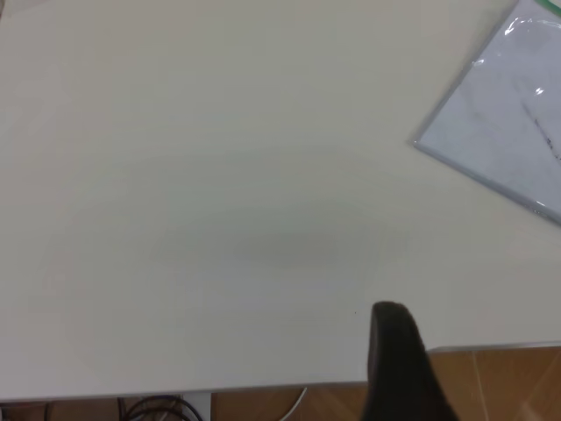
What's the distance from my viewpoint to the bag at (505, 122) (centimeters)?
55.8 centimeters

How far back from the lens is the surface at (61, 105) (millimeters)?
571 millimeters

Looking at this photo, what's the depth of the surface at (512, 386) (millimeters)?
1313 millimeters

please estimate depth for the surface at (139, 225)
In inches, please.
20.1 inches

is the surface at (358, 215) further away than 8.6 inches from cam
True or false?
true

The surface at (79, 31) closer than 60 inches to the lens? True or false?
true

